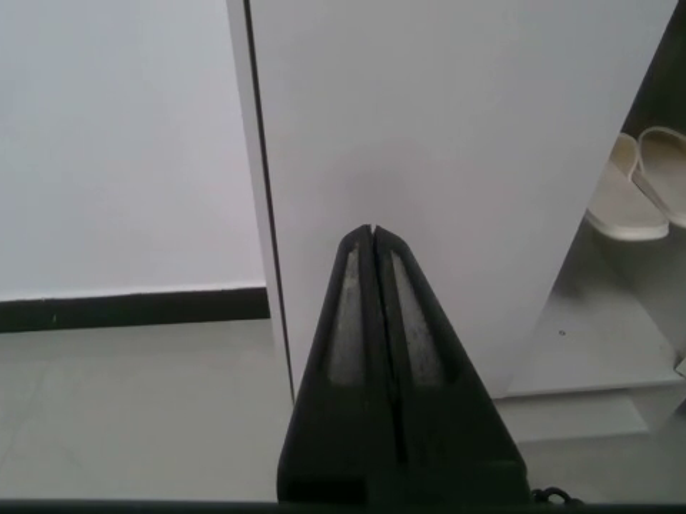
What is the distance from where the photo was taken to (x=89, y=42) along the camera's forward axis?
446 millimetres

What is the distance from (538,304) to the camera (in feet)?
1.230

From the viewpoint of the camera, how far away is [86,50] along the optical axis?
0.450m

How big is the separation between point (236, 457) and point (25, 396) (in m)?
0.305

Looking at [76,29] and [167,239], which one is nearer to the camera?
[76,29]

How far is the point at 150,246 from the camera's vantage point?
2.003 feet

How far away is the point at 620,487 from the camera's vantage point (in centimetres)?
53.8

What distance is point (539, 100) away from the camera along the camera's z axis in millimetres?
259

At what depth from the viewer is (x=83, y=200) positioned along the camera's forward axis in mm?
559

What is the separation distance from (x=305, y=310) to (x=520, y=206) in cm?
16.7

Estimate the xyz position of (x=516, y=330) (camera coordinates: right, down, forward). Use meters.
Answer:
(0.144, 0.061, 0.394)

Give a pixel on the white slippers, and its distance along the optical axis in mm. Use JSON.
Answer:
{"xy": [668, 186], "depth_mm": 411}

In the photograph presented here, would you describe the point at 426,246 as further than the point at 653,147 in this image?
No

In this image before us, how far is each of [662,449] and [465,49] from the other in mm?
577

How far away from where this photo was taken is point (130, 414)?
0.592 m

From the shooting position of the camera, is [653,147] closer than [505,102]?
No

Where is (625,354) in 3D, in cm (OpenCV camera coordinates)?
(30.9, 10.7, 51.8)

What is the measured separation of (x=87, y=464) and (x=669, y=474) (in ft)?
2.242
